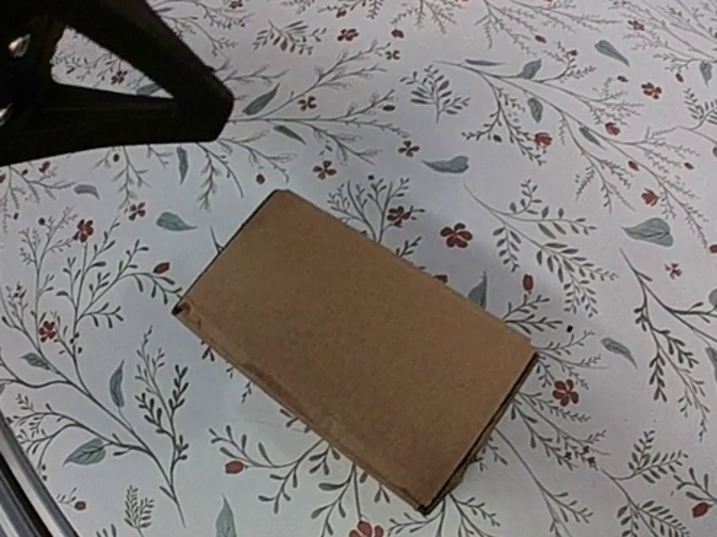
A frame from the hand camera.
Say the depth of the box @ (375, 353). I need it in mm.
150 millimeters.
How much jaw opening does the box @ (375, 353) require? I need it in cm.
6 centimeters.
